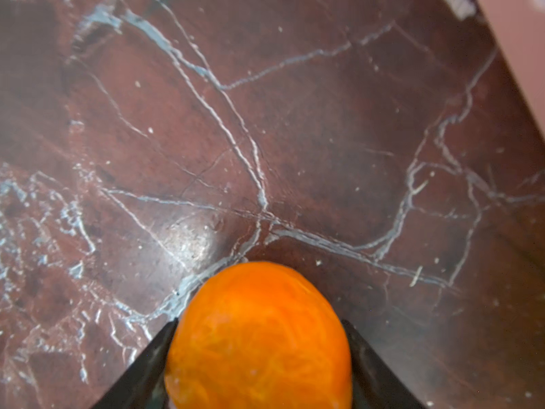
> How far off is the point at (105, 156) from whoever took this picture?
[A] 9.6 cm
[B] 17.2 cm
A
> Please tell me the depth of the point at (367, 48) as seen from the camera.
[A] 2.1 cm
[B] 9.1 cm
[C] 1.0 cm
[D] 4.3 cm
B
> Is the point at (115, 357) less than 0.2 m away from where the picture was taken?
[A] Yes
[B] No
A
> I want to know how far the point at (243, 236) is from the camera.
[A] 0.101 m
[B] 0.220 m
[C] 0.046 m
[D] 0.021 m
A
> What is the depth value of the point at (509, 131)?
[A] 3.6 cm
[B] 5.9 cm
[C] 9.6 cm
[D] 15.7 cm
C
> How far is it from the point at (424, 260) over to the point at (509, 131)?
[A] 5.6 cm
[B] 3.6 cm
A
